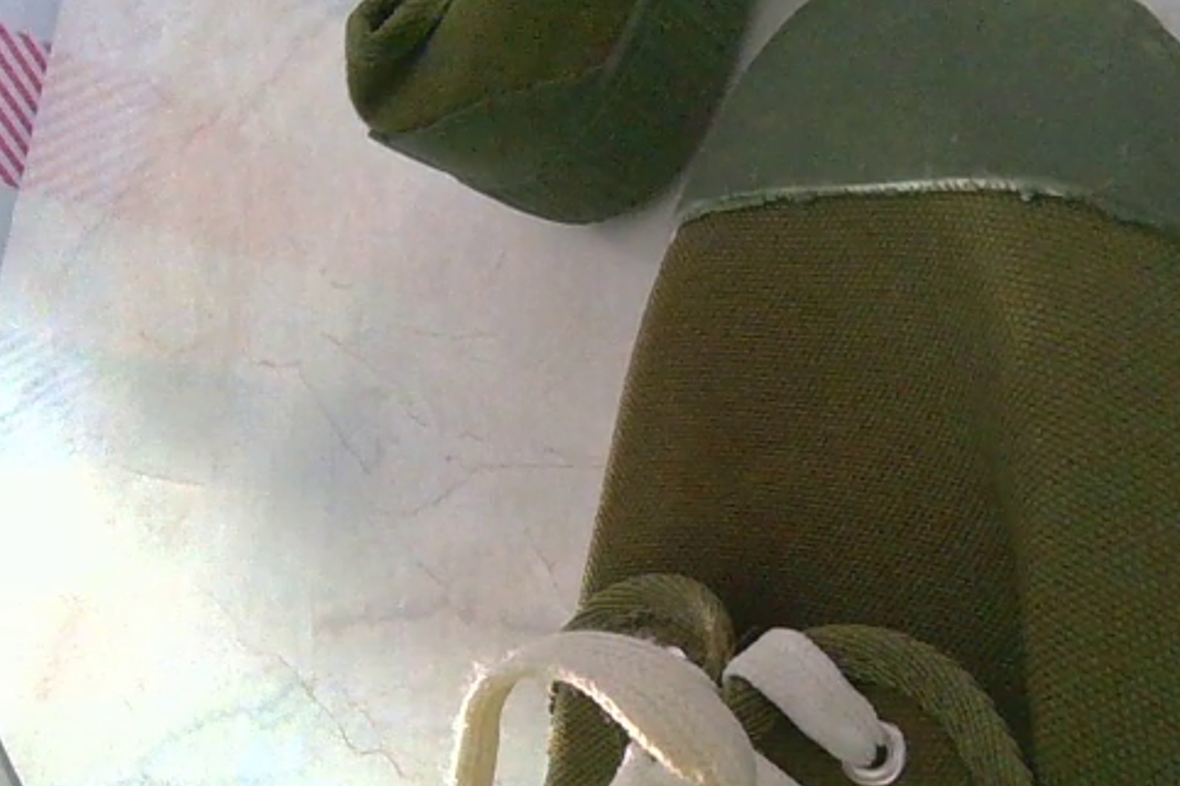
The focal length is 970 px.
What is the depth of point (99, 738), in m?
0.375
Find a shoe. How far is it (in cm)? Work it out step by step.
Location: (552, 57)
Edge pixels: (348, 59), (733, 59)
Size in pixels = 733 − 348 = 385 px
Actual size ≈ 7.3 cm
Distance from the camera = focal length × actual size ÷ size in pixels = 970 × 7.3 ÷ 385 = 18.4 cm
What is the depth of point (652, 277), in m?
0.208
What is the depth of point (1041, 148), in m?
0.113
